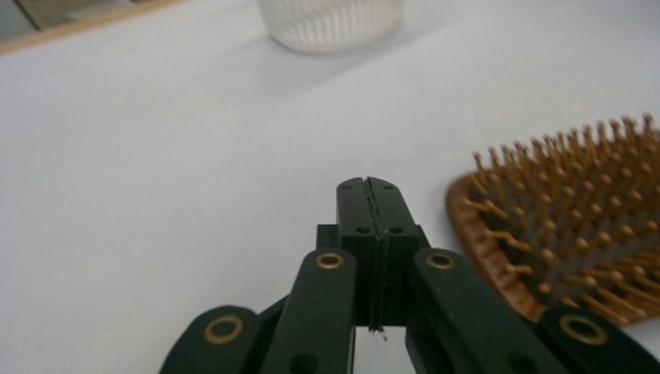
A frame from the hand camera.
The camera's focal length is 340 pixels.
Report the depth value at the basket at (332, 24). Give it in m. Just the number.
0.257
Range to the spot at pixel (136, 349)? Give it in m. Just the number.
0.137
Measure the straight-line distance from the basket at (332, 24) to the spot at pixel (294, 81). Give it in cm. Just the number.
5.4
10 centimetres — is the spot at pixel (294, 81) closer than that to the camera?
No.
